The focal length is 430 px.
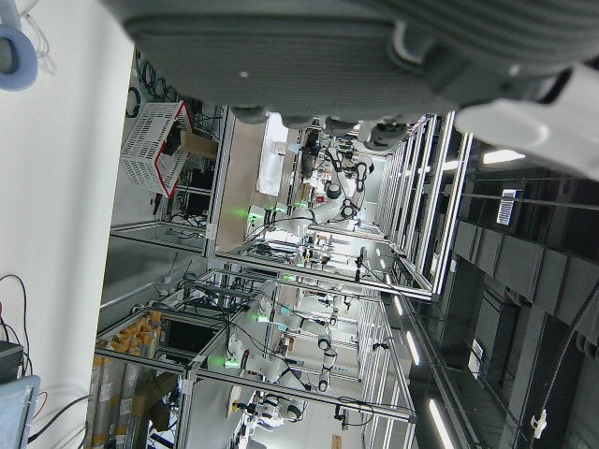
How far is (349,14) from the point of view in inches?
3.28

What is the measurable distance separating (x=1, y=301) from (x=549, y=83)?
103.7 cm

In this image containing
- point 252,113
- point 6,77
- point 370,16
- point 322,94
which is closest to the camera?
point 370,16

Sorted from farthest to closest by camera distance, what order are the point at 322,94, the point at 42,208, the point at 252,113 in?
1. the point at 42,208
2. the point at 252,113
3. the point at 322,94

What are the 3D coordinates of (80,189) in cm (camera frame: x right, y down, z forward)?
(-49.1, -7.4, 96.1)

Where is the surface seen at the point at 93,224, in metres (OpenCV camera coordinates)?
(-0.481, 0.003, 1.002)

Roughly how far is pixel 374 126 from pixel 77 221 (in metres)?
0.940

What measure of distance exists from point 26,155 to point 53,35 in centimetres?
24.6

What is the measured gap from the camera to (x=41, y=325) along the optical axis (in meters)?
0.941

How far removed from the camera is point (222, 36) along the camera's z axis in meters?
0.091

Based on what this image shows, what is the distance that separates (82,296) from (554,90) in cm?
109.8

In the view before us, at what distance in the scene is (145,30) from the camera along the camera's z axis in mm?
93

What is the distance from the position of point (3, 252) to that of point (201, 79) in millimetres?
943

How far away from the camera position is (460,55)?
0.266 ft

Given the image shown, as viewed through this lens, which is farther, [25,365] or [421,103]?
[25,365]

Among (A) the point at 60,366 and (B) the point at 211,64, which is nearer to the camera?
(B) the point at 211,64

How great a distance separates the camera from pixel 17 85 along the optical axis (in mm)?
744

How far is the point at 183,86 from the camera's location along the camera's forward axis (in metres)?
0.113

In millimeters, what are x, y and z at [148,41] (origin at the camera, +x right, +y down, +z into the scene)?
(-34, -40, 97)

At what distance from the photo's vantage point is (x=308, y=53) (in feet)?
0.301

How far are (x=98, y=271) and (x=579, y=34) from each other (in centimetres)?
111.4

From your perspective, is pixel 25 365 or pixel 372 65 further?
pixel 25 365

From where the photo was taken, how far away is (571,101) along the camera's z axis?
9.2cm
